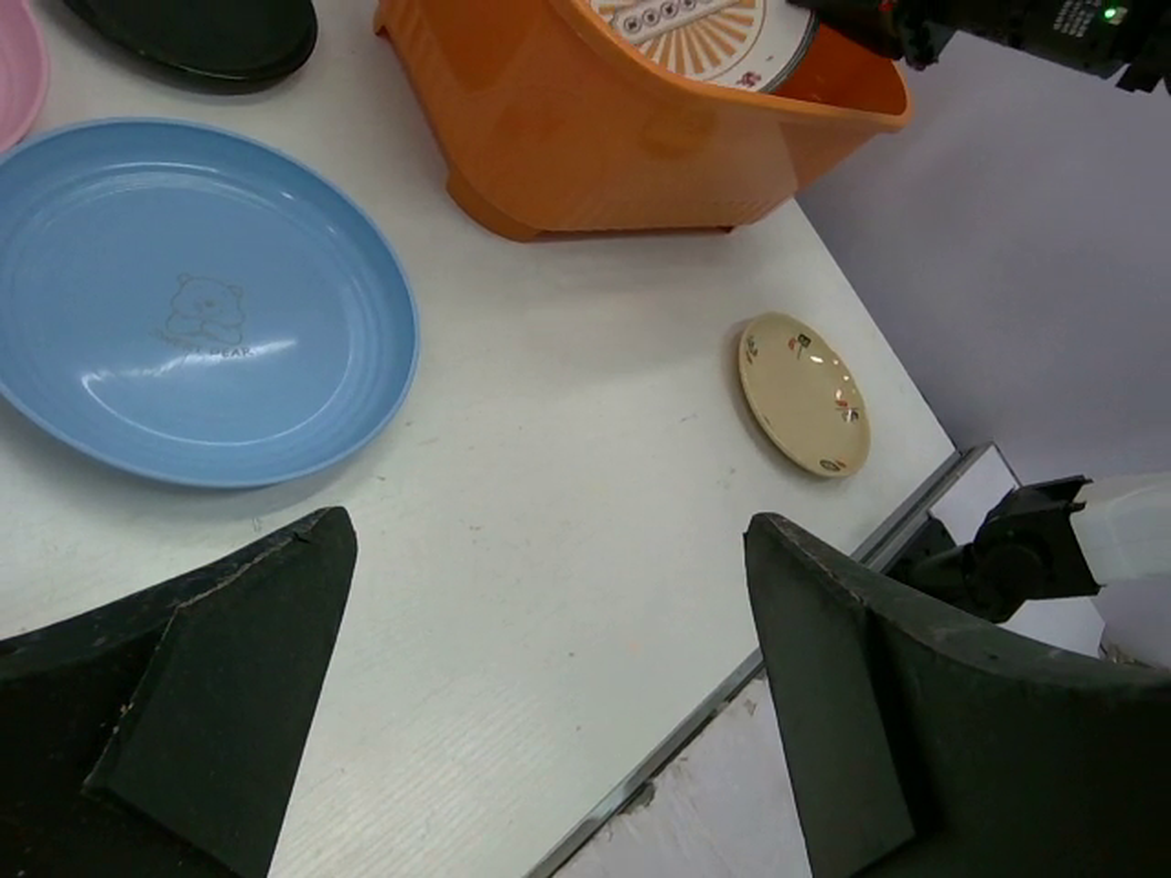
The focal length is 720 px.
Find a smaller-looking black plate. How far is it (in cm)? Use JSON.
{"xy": [225, 41], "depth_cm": 41.2}
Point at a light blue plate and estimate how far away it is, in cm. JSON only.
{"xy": [209, 321], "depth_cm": 35.2}
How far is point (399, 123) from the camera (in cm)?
48.1
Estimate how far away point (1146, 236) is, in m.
0.63
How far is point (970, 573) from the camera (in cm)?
51.0
